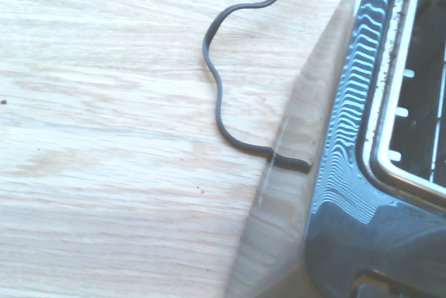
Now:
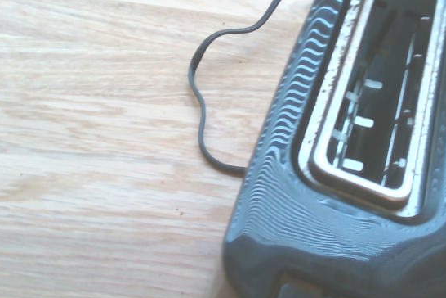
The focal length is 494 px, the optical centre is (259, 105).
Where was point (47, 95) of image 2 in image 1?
[59, 66]
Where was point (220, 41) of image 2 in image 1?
[232, 14]
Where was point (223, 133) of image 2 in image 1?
[239, 110]
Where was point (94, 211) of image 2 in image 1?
[115, 188]
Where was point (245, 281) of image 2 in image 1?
[328, 282]
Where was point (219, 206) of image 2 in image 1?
[238, 185]
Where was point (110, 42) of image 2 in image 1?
[120, 11]
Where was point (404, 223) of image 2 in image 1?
out of view
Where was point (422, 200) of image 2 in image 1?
out of view
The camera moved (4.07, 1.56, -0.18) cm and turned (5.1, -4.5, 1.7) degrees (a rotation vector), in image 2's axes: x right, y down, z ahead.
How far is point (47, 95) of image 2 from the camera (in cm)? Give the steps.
Match in image 1: (59, 66)
Lens distortion: small
Corrected for the turn = (59, 66) rotated by (-5.1, 4.5, -1.7) degrees = (103, 116)
Parallax in x = 103 - 47 = 56 px
Pixels from centre = 103 - 259 = -156 px
Depth = (focal length × move right - pixels from centre × move ahead) / parallax = (494 × 4.07 - (-156) × (-0.18)) / 56 = (2010.58 - 28.08) / 56 = 1982.5 / 56 = 35.4 cm
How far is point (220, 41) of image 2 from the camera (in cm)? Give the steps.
Match in image 1: (232, 14)
Lens distortion: small
Corrected for the turn = (232, 14) rotated by (-5.1, 4.5, -1.7) degrees = (269, 59)
Parallax in x = 269 - 220 = 49 px
Pixels from centre = 269 - 259 = 10 px
Depth = (focal length × move right - pixels from centre × move ahead) / parallax = (494 × 4.07 - 10 × (-0.18)) / 49 = (2010.58 - (-1.8)) / 49 = 2012.38 / 49 = 41.1 cm
